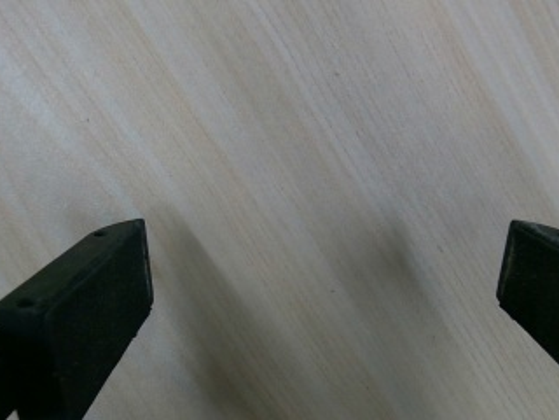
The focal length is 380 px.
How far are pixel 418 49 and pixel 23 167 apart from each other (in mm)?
117

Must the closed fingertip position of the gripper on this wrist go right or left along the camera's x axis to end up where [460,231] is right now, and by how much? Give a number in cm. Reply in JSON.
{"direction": "right", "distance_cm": 4.5}

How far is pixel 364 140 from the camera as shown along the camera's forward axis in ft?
0.371

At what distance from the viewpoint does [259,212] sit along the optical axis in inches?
4.35

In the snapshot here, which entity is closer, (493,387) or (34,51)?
(34,51)

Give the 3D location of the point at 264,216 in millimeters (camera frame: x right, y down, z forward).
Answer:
(-4, 2, 111)

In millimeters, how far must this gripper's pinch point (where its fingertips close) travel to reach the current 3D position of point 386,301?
31

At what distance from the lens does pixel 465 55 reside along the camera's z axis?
0.379 feet

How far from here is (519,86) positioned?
0.388ft

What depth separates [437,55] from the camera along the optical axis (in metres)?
0.114

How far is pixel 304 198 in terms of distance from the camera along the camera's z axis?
4.40 inches

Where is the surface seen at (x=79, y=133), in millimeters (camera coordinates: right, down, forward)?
(-54, -21, 104)

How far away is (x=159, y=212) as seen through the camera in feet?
0.352

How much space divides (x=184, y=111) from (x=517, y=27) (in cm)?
10.7

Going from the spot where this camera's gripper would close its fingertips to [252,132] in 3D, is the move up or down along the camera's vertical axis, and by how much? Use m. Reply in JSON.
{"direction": "up", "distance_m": 0.029}

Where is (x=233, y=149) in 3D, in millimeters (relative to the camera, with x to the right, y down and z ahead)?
(-13, -17, 109)

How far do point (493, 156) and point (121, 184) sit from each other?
11.3 centimetres

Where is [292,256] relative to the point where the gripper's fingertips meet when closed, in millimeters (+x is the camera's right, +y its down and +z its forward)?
(-8, 7, 0)

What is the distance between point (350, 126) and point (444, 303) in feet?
0.207

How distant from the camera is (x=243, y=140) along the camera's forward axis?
109 millimetres

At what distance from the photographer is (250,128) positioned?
10.9 cm

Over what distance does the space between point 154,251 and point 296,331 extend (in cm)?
4.7

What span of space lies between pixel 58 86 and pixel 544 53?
146 millimetres
